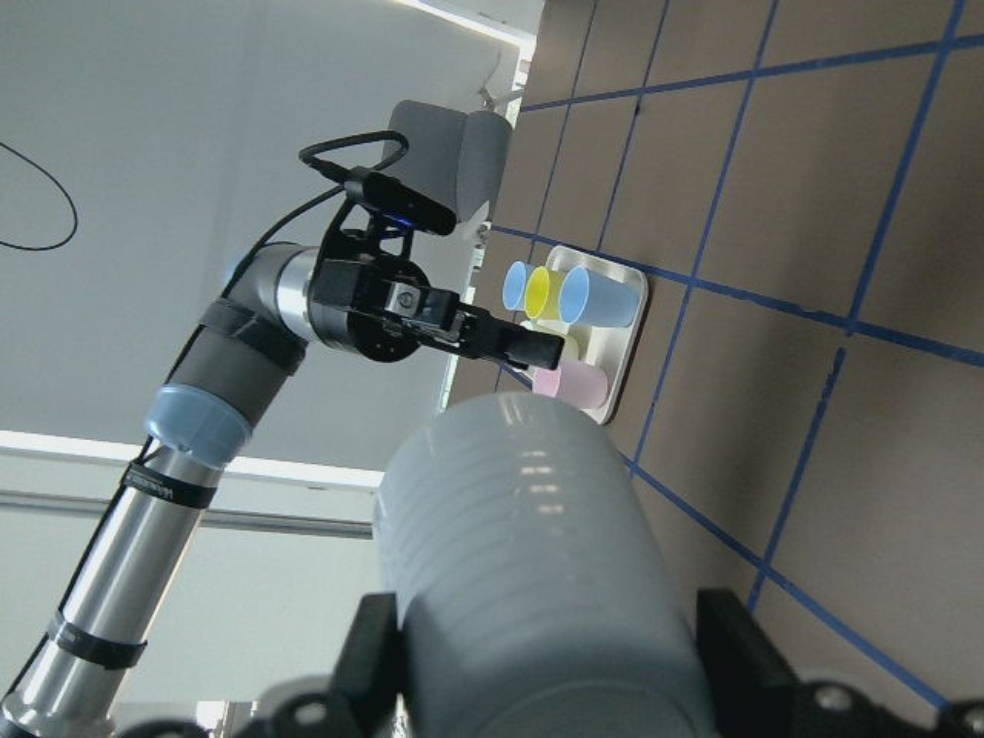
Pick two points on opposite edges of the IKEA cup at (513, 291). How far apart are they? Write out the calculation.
True span ≈ 7.7 cm
Opposite edges: (509, 309), (521, 262)
Span in the image = √((521 − 509)² + (309 − 262)²) = 49 px
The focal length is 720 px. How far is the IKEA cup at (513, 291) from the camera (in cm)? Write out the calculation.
Distance = focal length × true span / span in the image = 720 × 7.7 / 49 = 113.1 cm
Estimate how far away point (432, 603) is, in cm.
13.8
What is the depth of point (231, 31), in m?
2.14
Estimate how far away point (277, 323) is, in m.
0.56
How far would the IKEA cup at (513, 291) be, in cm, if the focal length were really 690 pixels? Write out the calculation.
Distance = focal length × true span / span in the image = 690 × 7.7 / 49 = 108.4 cm
